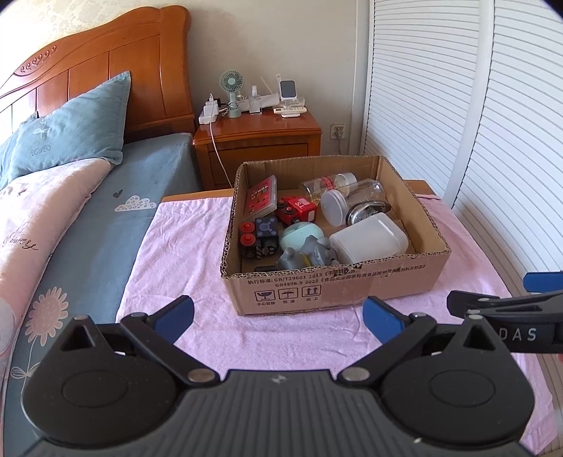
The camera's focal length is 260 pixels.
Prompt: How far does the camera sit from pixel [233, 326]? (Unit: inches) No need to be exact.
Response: 11 inches

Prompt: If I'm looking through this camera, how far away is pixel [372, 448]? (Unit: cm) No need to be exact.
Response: 4 centimeters

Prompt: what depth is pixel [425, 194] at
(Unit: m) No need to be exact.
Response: 0.47 meters

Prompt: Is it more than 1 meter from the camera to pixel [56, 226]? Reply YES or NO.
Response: NO

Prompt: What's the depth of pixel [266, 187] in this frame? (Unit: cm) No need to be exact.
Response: 41 centimeters

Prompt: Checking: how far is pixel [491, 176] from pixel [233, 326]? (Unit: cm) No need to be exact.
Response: 64 centimeters

